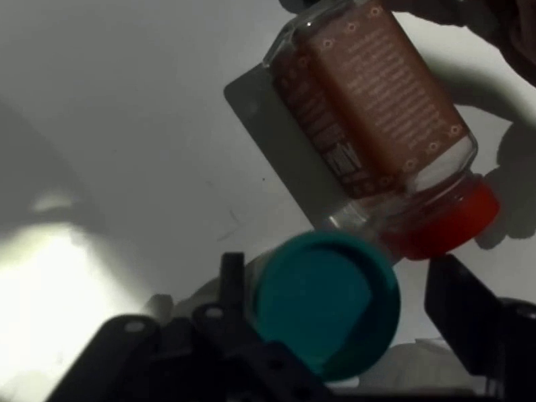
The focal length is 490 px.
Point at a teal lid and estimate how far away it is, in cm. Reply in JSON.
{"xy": [323, 303], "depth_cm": 16.7}
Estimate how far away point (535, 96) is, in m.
0.251
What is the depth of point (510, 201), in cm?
24.6
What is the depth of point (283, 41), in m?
0.193
